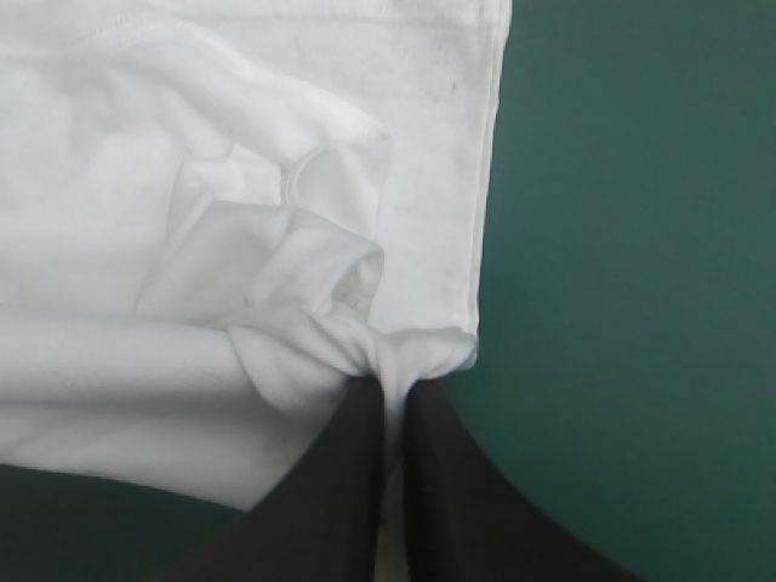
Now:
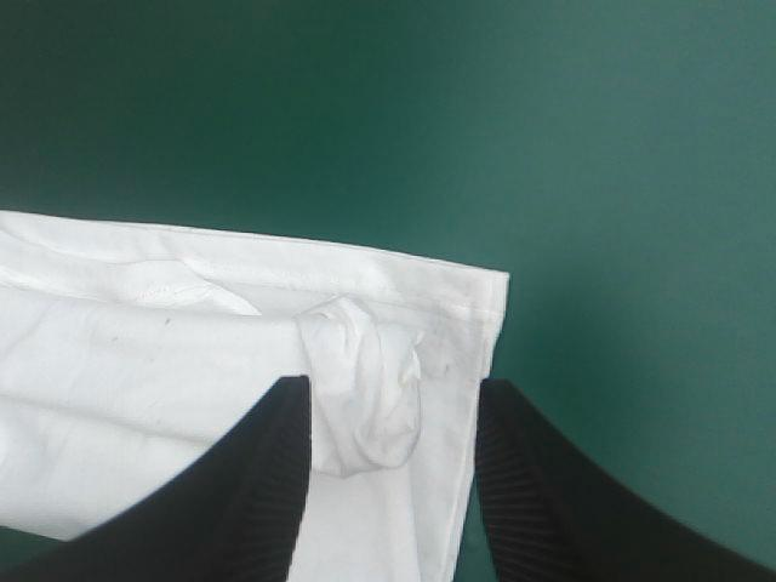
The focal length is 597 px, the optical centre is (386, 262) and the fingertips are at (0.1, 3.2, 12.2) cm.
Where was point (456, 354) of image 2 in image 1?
[464, 67]
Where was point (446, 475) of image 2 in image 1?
[460, 195]
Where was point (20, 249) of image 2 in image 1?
out of view
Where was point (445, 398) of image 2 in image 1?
[453, 118]
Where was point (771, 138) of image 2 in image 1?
out of view
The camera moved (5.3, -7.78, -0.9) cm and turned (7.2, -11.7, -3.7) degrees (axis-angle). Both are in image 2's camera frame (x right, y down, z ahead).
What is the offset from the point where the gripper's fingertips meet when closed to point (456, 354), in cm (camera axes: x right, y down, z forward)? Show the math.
In image 1: (464, 67)
Lens distortion: small
With the camera's turn undone = (464, 67) rotated by (-7.2, 11.7, 3.7) degrees = (599, 149)
Disparity in y = 149 − 354 = -205 px
Pixels from centre = 149 − 262 = -113 px
Depth = (focal length × move down − pixels from centre × move ahead) / disparity = (597 × (-7.78) − (-113) × (-0.9)) / (-205) = (-4644.66 − 101.7) / (-205) = -4746.36 / (-205) = 23.2 cm
Right of the camera = (x − centre x) × depth / focal length = (456 − 386) × 23.2 / 597 = 2.7 cm
Down from the camera = (y − centre y) × depth / focal length = (354 − 262) × 23.2 / 597 = 3.6 cm
From the fingertips = (right, down, depth) − fingertips = (2.7, 3.6, 23.2) − (0.1, 3.2, 12.2) = (2.6, 0.4, 11.0) cm
Is that point where the fingertips would close? no
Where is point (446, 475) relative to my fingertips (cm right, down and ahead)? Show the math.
In image 1: (460, 195)
Lens distortion: small
With the camera's turn undone = (460, 195) rotated by (-7.2, 11.7, 3.7) degrees = (590, 278)
Disparity in y = 278 − 475 = -197 px
Pixels from centre = 278 − 262 = 16 px
Depth = (focal length × move down − pixels from centre × move ahead) / disparity = (597 × (-7.78) − 16 × (-0.9)) / (-197) = (-4644.66 − (-14.4)) / (-197) = -4630.26 / (-197) = 23.5 cm
Right of the camera = (x − centre x) × depth / focal length = (446 − 386) × 23.5 / 597 = 2.4 cm
Down from the camera = (y − centre y) × depth / focal length = (475 − 262) × 23.5 / 597 = 8.4 cm
From the fingertips = (right, down, depth) − fingertips = (2.4, 8.4, 23.5) − (0.1, 3.2, 12.2) = (2.3, 5.2, 11.3) cm
Is that point where the fingertips would close? no
